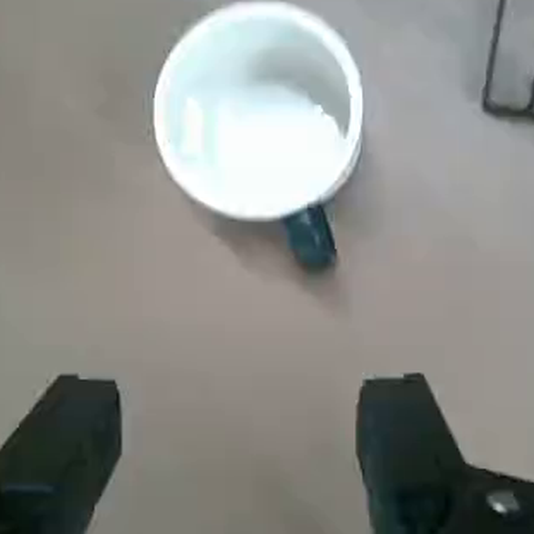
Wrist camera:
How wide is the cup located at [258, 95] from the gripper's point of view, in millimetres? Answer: Roughly 95 mm.
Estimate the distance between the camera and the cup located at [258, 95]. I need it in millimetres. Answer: Roughly 381 mm.
